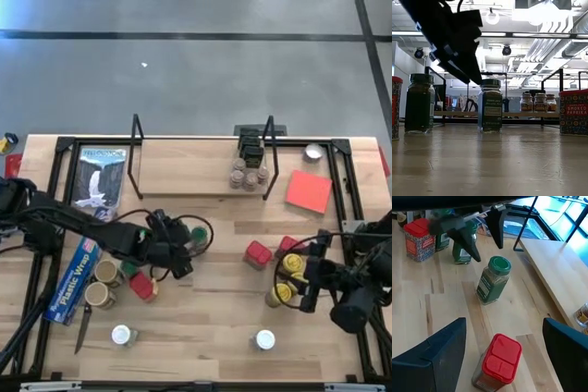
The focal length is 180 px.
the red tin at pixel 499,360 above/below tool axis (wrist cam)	4.6 in down
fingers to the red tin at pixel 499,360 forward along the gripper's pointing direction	4.1 in
